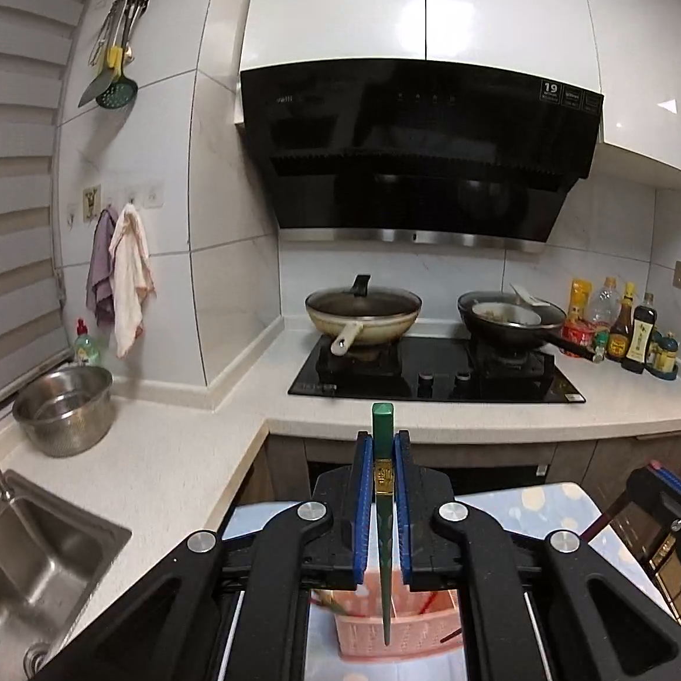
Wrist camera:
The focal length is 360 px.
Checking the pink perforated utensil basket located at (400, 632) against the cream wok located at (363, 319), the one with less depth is the pink perforated utensil basket.
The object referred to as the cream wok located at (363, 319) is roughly 296 millimeters long.
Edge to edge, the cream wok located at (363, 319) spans 179 millimeters.
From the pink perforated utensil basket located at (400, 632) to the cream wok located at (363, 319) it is 691 millimeters.
